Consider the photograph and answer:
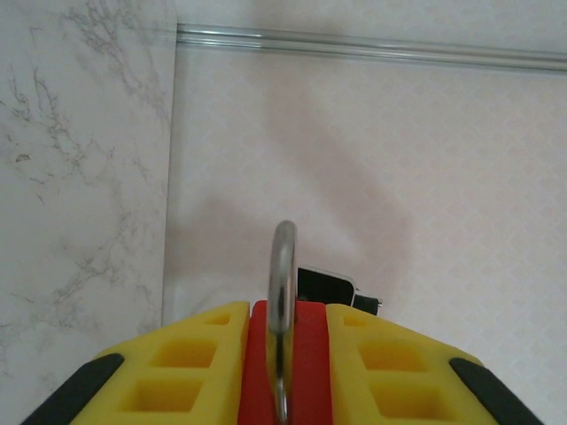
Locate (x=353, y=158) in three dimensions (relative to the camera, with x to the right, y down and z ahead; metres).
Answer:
(0.151, -0.113, 0.743)

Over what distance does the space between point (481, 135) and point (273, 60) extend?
1.629ft

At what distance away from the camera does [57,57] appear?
0.857 ft

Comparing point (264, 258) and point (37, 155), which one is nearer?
point (37, 155)

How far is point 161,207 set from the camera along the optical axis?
60.3 centimetres

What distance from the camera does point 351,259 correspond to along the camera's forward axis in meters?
0.723

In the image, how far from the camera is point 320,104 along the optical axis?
2.446 ft

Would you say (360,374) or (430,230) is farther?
(430,230)

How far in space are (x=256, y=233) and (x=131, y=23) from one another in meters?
0.418

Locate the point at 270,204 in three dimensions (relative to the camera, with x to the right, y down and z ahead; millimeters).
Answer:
(-24, -14, 715)

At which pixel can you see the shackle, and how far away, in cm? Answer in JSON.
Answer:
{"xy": [283, 283], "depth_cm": 6.3}

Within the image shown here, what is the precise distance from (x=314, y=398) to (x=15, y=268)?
0.772 ft

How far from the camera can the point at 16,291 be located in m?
0.222

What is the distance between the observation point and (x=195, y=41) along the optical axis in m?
0.718

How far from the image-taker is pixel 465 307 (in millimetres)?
742

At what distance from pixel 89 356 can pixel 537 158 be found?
0.935 metres

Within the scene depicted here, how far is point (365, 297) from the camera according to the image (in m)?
0.222
